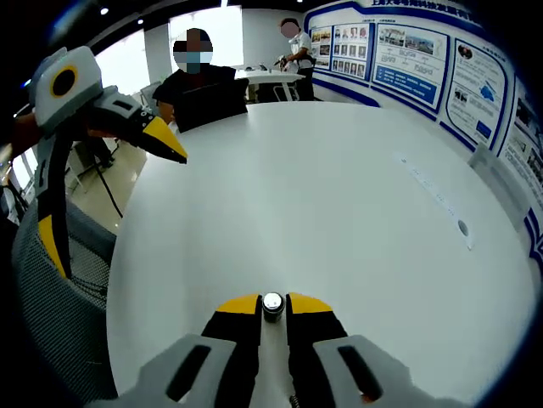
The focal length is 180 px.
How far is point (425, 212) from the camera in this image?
228 millimetres

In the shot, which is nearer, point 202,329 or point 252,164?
point 202,329

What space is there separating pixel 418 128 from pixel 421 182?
58.5cm

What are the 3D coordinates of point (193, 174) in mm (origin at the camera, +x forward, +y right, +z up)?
(290, -143, 63)

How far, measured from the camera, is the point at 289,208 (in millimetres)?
235

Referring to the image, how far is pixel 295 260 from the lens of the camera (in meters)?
0.185

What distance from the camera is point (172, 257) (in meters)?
0.183

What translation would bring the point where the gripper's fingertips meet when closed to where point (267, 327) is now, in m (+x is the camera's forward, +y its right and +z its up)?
(0.012, -0.010, -0.044)

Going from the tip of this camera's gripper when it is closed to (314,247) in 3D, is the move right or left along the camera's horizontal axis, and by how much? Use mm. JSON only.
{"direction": "right", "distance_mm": 41}

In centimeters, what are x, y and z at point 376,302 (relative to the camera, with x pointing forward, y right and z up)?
(14.7, 10.6, -9.5)

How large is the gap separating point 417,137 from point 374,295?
2.210 ft

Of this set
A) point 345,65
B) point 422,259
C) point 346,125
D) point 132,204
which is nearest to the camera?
point 422,259

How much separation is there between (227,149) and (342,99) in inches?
133.39

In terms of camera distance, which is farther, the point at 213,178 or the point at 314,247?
the point at 213,178

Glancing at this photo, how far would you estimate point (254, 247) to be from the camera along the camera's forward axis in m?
0.196

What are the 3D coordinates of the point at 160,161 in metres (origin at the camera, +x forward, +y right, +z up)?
(0.335, -0.257, 0.111)

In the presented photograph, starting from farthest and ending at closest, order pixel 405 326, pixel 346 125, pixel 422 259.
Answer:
pixel 346 125
pixel 422 259
pixel 405 326

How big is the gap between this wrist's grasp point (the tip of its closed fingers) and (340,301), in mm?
72

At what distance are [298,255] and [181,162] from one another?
148 millimetres

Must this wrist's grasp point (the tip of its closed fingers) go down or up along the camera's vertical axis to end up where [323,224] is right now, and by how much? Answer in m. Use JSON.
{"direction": "up", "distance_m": 0.044}

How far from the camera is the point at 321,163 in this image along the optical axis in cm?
30.9

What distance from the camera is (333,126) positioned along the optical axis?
1.455 ft

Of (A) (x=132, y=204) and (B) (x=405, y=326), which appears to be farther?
(A) (x=132, y=204)

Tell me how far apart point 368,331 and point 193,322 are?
171 mm

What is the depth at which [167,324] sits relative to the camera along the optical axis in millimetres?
129

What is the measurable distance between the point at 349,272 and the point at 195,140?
1.397ft

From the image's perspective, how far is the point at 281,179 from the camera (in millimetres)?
276
